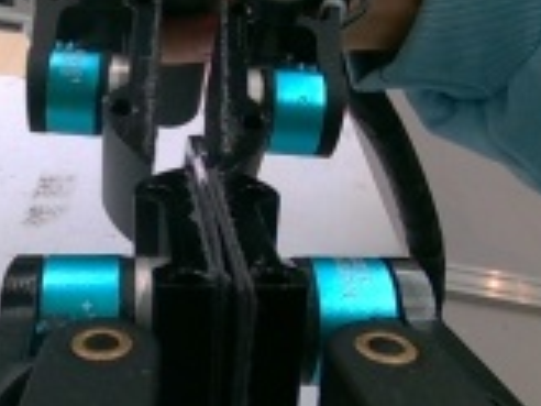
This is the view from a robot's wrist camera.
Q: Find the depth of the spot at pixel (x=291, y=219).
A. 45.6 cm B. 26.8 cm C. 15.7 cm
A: A
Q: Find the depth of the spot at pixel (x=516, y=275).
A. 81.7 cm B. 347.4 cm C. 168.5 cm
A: C
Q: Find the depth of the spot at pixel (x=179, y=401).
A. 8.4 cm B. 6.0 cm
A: A
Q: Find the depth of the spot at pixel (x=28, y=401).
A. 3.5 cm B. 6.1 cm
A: B
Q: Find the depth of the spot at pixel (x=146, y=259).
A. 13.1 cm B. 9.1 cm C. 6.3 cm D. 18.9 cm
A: B
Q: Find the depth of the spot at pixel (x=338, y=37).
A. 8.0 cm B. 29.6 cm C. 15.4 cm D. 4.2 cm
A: C
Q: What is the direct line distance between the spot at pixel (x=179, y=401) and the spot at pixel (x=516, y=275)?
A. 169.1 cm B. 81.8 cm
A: A
